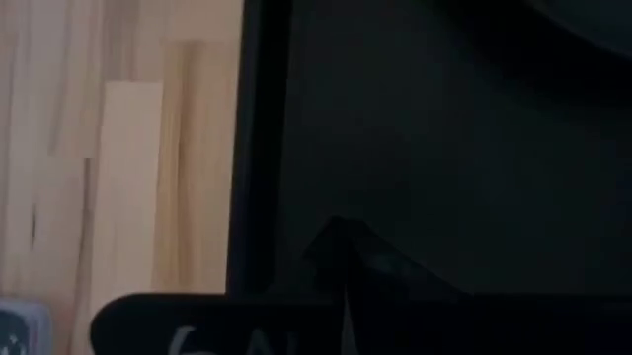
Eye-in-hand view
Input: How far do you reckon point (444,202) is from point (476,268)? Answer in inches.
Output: approximately 1.6 in
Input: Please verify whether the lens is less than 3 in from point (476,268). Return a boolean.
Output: false
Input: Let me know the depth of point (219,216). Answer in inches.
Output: approximately 7.7 in
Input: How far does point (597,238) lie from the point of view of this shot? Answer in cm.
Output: approximately 16.2 cm
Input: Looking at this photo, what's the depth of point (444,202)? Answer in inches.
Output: approximately 6.9 in
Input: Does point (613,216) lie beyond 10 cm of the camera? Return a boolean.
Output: true
